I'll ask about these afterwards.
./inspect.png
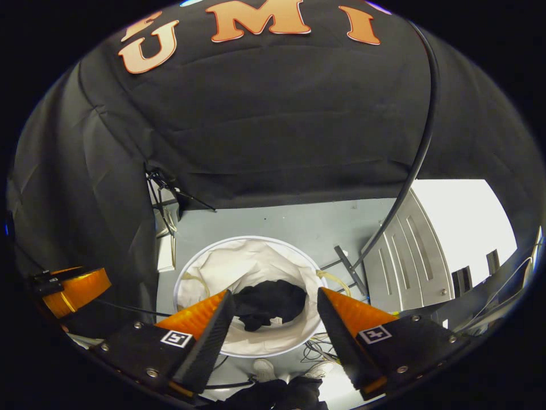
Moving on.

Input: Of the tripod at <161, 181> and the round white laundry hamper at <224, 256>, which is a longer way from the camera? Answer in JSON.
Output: {"answer": "tripod"}
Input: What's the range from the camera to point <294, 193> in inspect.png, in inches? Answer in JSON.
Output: {"answer_in": 42.4}
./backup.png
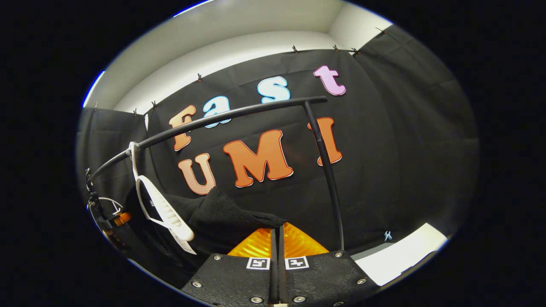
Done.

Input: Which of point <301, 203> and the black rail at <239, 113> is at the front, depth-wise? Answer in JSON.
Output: {"answer": "black rail at <239, 113>"}
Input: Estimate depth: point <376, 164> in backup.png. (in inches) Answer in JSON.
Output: {"answer_in": 30.8}
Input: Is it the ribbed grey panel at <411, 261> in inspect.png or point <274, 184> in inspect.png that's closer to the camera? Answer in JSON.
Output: {"answer": "ribbed grey panel at <411, 261> in inspect.png"}
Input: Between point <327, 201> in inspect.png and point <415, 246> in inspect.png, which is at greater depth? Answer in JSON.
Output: {"answer": "point <327, 201> in inspect.png"}
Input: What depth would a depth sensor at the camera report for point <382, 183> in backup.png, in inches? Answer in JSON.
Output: {"answer_in": 30.5}
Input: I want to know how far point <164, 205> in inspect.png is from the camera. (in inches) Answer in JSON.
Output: {"answer_in": 44.1}
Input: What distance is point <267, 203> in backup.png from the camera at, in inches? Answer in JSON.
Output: {"answer_in": 33.0}
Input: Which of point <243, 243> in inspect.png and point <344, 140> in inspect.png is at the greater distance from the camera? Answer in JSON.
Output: {"answer": "point <344, 140> in inspect.png"}
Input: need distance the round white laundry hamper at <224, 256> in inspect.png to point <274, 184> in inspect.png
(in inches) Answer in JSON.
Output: {"answer_in": 23.8}
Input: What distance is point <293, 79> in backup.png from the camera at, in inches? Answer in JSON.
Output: {"answer_in": 33.6}
